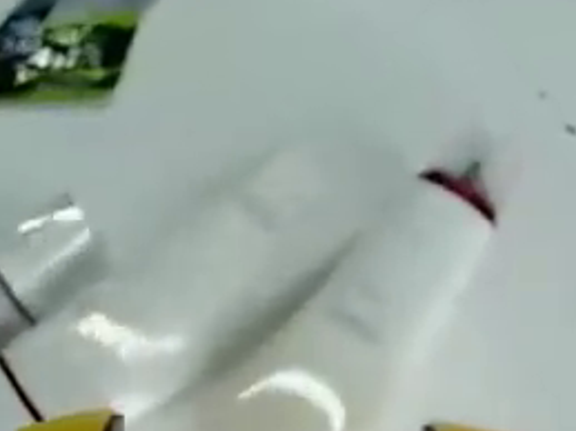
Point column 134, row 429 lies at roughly 14.2 centimetres from the camera.
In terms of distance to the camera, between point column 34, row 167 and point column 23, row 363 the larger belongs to point column 34, row 167.
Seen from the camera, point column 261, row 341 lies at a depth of 16.8 centimetres.
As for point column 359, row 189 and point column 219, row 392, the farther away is point column 359, row 189.
